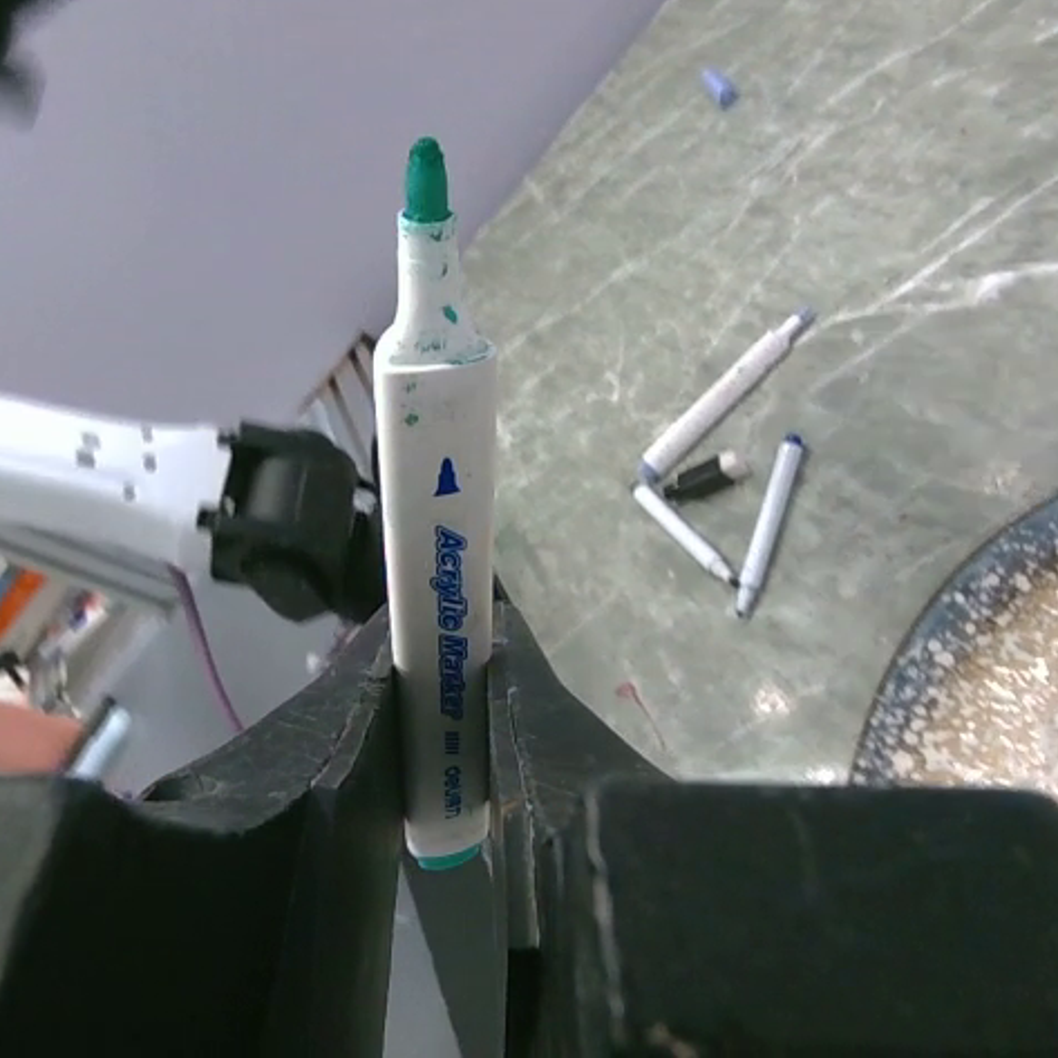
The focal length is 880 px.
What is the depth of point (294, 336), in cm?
73.0
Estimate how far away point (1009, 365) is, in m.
0.339
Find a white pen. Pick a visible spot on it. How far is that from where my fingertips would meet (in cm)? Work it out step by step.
Where the fingertips would meet: at (448, 625), depth ≈ 14.9 cm
White pen: at (788, 455), depth ≈ 38.7 cm
Forward = object depth - fingertip depth = 38.7 - 14.9 = 23.8 cm
Right of the fingertips ≈ 14.2 cm
Down from the fingertips ≈ -4.6 cm
Straight-line distance = √(forward² + right² + down²) = √(23.8² + 14.2² + (-4.6)²) = 28.1 cm
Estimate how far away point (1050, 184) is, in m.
0.358
